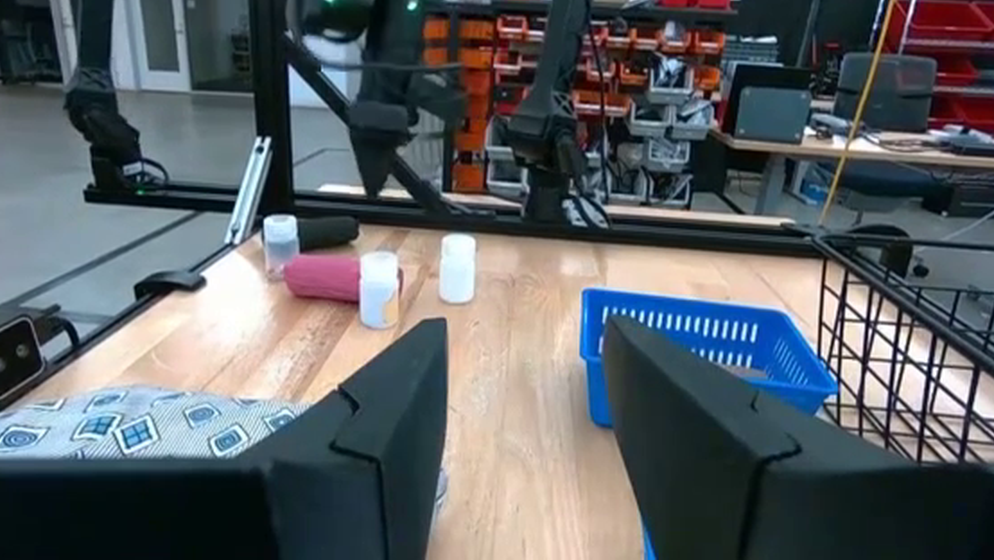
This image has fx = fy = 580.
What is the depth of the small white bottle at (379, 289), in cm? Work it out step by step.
True size ≈ 6.6 cm
Opposite edges: (379, 252), (379, 327)
Size in the image = 327 − 252 = 75 px
Depth = focal length × true size / size in the image = 580 × 6.6 / 75 = 51.0 cm
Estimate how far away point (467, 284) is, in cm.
56.3
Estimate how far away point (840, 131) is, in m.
2.338
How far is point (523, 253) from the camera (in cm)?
69.7
